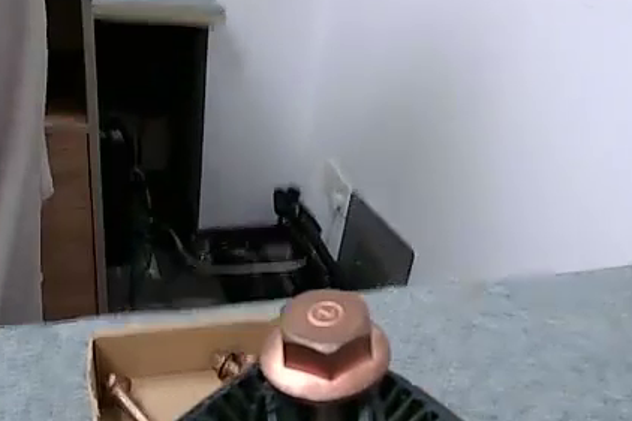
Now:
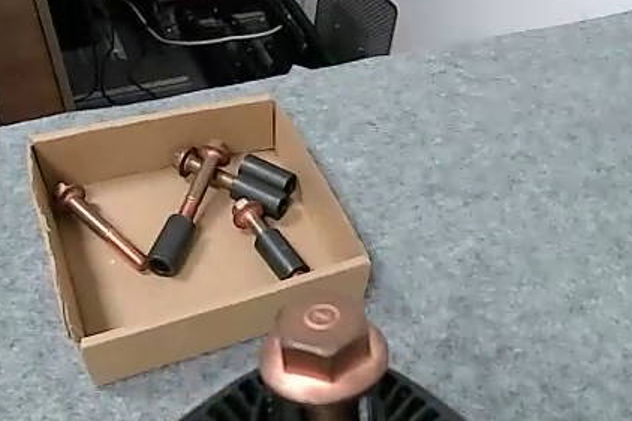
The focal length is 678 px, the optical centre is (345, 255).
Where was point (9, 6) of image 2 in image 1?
[68, 225]
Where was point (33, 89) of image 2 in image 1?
[75, 299]
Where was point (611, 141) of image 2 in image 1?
[617, 377]
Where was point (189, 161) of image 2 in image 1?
[228, 365]
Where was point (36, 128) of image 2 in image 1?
[94, 325]
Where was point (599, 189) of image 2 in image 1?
[607, 420]
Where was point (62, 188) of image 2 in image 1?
[112, 379]
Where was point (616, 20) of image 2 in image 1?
[615, 273]
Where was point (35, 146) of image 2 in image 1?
[96, 340]
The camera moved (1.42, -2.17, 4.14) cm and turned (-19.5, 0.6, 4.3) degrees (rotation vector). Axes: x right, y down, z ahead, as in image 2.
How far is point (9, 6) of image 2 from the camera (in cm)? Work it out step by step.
In image 1: (68, 225)
Lens distortion: small
Corrected for the turn = (68, 225) rotated by (19.5, -0.6, -4.3) degrees = (29, 4)
Shift in x = 29 - 9 = 20 px
Pixels from centre = 29 - 345 = -316 px
Depth = (focal length × move right - pixels from centre × move ahead) / shift = (678 × 1.42 - (-316) × 4.14) / 20 = (962.76 - (-1308.24)) / 20 = 2271 / 20 = 113.5 cm
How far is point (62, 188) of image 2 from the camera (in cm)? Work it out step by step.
In image 1: (112, 379)
Lens distortion: small
Corrected for the turn = (112, 379) rotated by (19.5, -0.6, -4.3) degrees = (107, 164)
Shift in x = 107 - 62 = 45 px
Pixels from centre = 107 - 345 = -238 px
Depth = (focal length × move right - pixels from centre × move ahead) / shift = (678 × 1.42 - (-238) × 4.14) / 45 = (962.76 - (-985.32)) / 45 = 1948.08 / 45 = 43.3 cm
